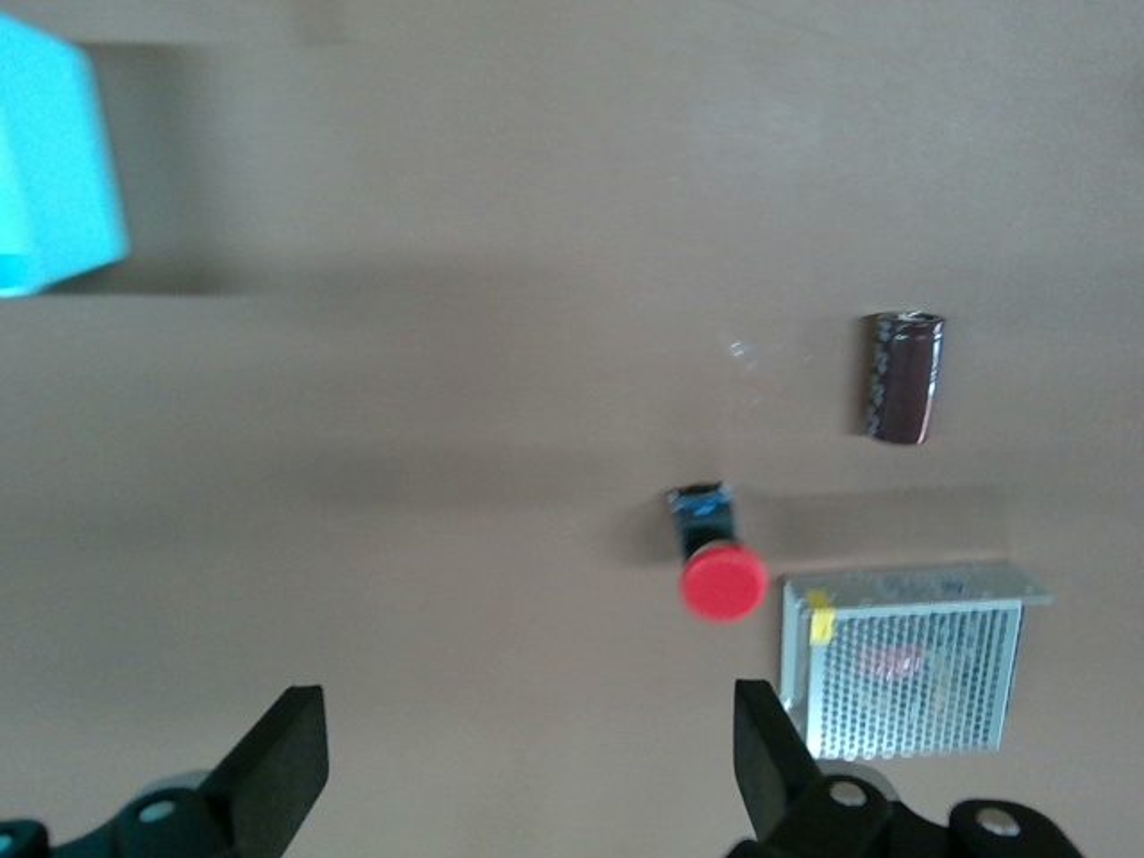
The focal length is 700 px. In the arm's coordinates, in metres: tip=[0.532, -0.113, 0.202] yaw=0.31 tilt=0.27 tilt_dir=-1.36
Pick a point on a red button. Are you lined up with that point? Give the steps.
Red button: pixel (721, 578)
Where the gripper would land: (567, 414)
Error right in the picture ≈ 0.069 m
Error up in the picture ≈ -0.053 m
Picture right, in the arm's axes = (cos(yaw), sin(yaw)) = (cos(0.31), sin(0.31)) = (0.952, 0.305)
Picture up, in the arm's axes = (-sin(yaw), cos(yaw)) = (-0.305, 0.952)
Move = error right × picture right + error up × picture up = 0.069 × (0.952, 0.305) + (-0.053) × (-0.305, 0.952) = (0.082, -0.029) m
Target = tip + move = (0.532, -0.113) + (0.082, -0.029) = (0.614, -0.142) m
Length of the move = √(0.082² + (-0.029)²) = 0.087 m
Lined up (within 0.02 m)? 0.087 ≥ 0.02, so no
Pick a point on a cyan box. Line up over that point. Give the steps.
Cyan box: pixel (54, 165)
Where the gripper would land: (567, 414)
Error right in the picture ≈ -0.209 m
Error up in the picture ≈ 0.126 m
Picture right, in the arm's axes = (cos(yaw), sin(yaw)) = (cos(0.31), sin(0.31)) = (0.952, 0.305)
Picture up, in the arm's axes = (-sin(yaw), cos(yaw)) = (-0.305, 0.952)
Move = error right × picture right + error up × picture up = -0.209 × (0.952, 0.305) + 0.126 × (-0.305, 0.952) = (-0.237, 0.056) m
Target = tip + move = (0.532, -0.113) + (-0.237, 0.056) = (0.295, -0.057) m
Length of the move = √((-0.237)² + 0.056²) = 0.244 m
Lined up before moving (within 0.02 m)? 0.244 ≥ 0.02, so no
